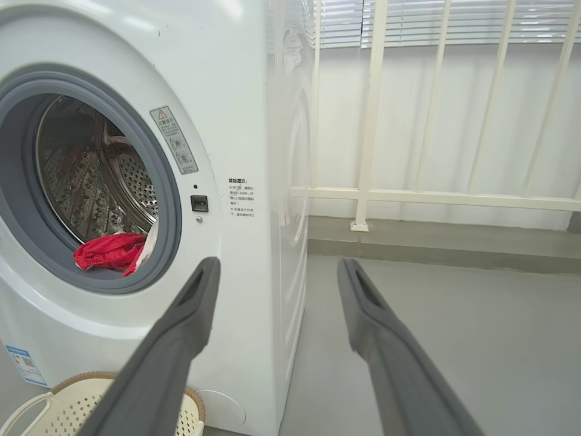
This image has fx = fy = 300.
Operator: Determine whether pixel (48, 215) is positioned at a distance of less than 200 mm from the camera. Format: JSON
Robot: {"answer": false}
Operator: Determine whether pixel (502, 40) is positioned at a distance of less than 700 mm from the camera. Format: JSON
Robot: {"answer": false}
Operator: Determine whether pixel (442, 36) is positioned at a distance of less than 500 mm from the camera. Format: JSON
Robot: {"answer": false}
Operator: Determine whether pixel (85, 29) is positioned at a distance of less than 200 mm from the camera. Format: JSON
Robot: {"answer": false}
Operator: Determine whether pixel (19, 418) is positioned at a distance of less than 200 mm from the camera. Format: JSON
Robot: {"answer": false}
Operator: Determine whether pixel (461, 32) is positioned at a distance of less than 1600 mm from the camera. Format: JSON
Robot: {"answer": true}
